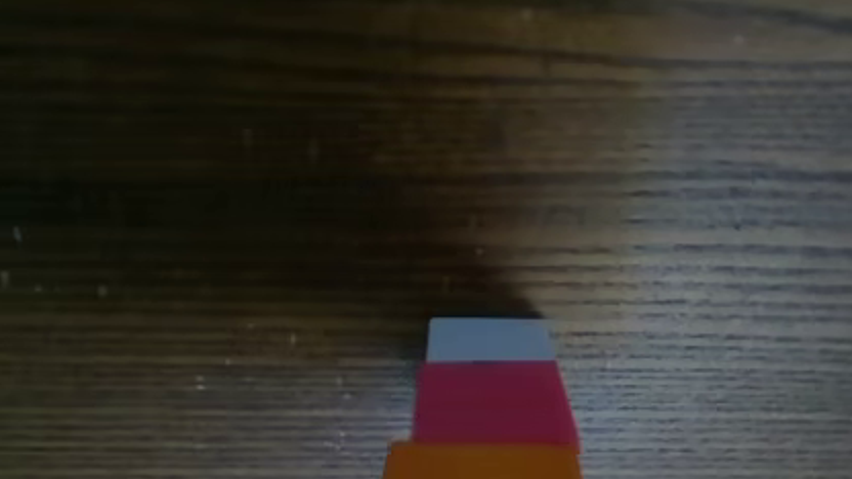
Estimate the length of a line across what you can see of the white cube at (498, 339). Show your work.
True span: about 2.5 cm
Endpoints: (429, 339), (551, 339)
Apparent span = 551 - 429 = 122 px
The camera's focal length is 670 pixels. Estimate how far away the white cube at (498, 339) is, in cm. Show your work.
Depth = focal length * true span / apparent span = 670 * 2.5 / 122 = 13.7 cm
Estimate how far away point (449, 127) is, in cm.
13.4
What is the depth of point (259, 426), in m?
0.156
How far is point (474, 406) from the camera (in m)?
0.105
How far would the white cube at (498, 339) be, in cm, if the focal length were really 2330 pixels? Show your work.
Depth = focal length * true span / apparent span = 2330 * 2.5 / 122 = 47.7 cm
